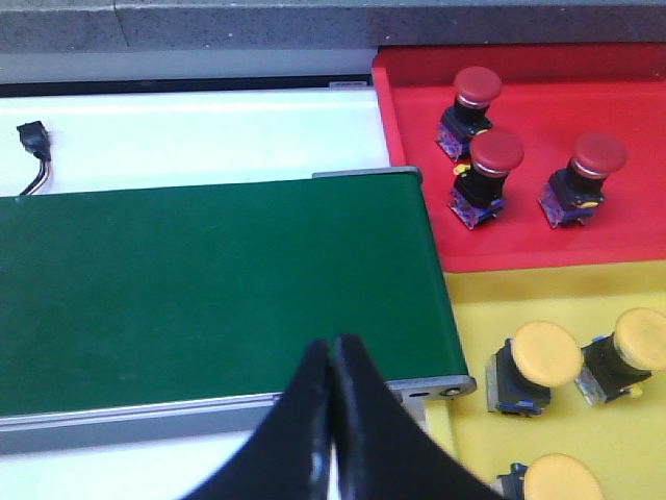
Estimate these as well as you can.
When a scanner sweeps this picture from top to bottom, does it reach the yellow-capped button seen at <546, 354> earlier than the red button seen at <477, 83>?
no
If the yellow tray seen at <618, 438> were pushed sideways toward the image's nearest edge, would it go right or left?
right
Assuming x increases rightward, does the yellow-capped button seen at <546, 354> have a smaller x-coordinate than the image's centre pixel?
no
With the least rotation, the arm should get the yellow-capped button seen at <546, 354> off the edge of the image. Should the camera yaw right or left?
left
